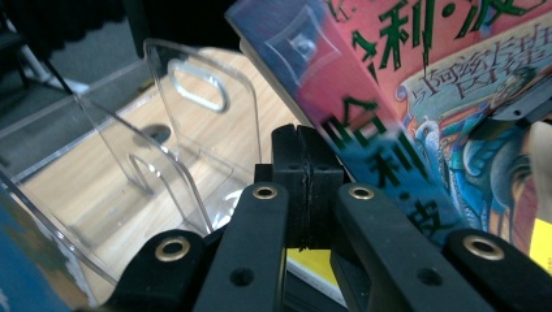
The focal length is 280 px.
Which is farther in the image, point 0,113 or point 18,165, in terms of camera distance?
point 0,113

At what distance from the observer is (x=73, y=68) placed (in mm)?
1788

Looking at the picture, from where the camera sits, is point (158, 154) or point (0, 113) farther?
point (0, 113)

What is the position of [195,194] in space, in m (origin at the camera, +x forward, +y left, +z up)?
(0.220, 0.062, -0.030)

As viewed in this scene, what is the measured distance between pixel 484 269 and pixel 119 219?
0.33 m

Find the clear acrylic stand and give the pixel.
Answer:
(197, 130)

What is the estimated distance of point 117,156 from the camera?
295mm

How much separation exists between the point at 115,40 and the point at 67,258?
2.22 metres

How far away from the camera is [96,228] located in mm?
297

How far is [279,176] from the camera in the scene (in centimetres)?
8.6

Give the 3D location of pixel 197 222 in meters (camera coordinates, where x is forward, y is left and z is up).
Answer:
(0.274, 0.076, -0.065)

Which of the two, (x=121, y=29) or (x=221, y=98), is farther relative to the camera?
(x=121, y=29)

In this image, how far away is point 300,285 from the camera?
0.22 meters

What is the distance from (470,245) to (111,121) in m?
0.27

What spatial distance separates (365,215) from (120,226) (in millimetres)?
303

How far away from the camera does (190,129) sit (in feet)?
1.10

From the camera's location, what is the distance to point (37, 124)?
0.23 metres

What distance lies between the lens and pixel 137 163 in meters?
0.28
